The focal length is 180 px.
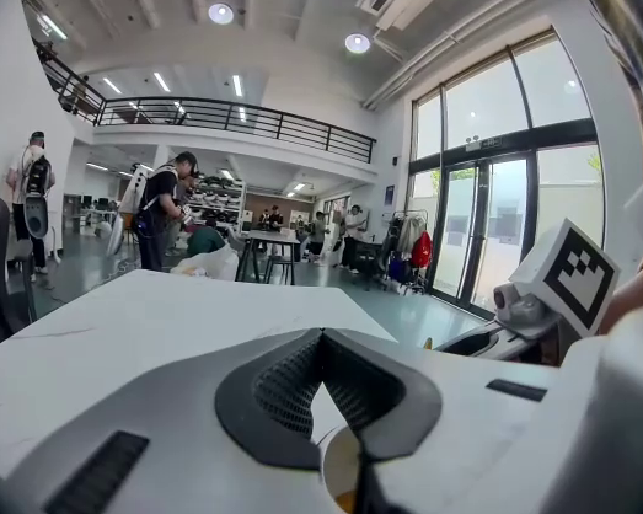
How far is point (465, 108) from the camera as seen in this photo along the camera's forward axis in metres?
2.29

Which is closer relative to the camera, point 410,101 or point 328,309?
point 328,309

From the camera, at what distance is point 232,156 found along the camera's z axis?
3.81 metres

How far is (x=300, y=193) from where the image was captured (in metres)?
5.52

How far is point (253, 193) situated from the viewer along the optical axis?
5372 millimetres

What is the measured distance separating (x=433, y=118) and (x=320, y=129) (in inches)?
103.89

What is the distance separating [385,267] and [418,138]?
314.7cm

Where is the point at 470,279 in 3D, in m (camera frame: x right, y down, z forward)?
(2.337, 0.401, 2.480)

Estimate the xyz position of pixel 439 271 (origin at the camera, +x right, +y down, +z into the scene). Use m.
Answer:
(2.146, 0.289, 3.067)

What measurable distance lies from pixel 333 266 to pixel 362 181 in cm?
236.7

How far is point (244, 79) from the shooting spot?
356.4 cm

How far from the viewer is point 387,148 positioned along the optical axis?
399.4cm

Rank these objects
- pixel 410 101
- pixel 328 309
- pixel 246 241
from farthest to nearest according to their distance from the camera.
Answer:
1. pixel 410 101
2. pixel 246 241
3. pixel 328 309

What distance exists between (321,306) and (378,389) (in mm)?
456

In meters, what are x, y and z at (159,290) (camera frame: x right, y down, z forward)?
(-0.426, 0.098, 0.397)

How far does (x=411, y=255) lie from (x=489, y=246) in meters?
1.27

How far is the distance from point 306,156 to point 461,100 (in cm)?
349.3

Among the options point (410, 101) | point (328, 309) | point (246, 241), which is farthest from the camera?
point (410, 101)

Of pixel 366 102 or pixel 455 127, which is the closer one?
pixel 455 127

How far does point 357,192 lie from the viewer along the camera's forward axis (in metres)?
5.29

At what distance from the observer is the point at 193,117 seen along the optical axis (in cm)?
338.7

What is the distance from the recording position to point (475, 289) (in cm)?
241.4
